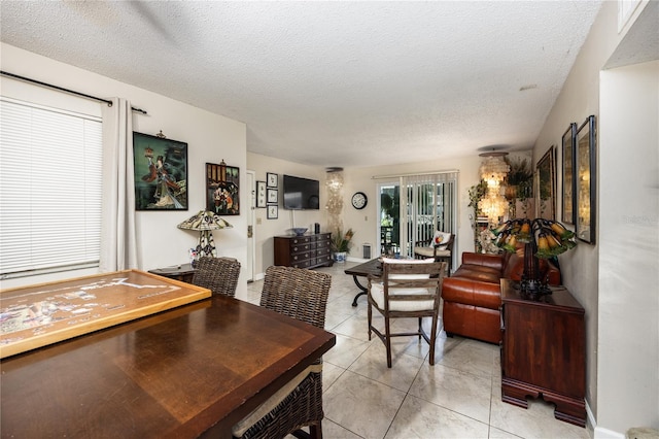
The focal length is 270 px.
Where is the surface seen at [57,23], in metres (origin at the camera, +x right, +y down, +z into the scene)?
(-1.73, -1.25, 1.71)

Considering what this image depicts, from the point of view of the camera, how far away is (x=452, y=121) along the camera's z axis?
11.1 ft

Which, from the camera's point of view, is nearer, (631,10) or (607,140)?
(631,10)

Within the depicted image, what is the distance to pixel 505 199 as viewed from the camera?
16.1ft

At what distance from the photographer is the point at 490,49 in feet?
6.38

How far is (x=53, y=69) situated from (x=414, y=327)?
160 inches

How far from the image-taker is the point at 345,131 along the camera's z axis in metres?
3.81

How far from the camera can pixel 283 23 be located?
5.50 ft

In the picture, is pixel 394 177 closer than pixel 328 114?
No

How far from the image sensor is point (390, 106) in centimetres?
294

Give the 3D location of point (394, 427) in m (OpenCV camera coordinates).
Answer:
(0.39, 1.25, 1.62)

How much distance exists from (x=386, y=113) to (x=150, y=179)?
263cm

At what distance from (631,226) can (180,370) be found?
2154mm

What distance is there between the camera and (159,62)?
2143mm

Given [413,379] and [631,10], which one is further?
[413,379]

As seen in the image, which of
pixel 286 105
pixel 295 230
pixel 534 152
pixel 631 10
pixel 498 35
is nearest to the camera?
pixel 631 10

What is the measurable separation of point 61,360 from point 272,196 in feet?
15.6

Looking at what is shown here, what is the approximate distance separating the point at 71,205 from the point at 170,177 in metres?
0.82

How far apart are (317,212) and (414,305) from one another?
4.80 m

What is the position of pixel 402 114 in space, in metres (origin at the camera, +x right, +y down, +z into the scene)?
(0.86, -1.23, 3.17)

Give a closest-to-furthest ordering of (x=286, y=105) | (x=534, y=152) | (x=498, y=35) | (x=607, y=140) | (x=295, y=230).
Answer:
(x=607, y=140) < (x=498, y=35) < (x=286, y=105) < (x=534, y=152) < (x=295, y=230)

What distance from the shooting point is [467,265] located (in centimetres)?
396

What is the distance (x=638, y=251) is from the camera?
1380mm
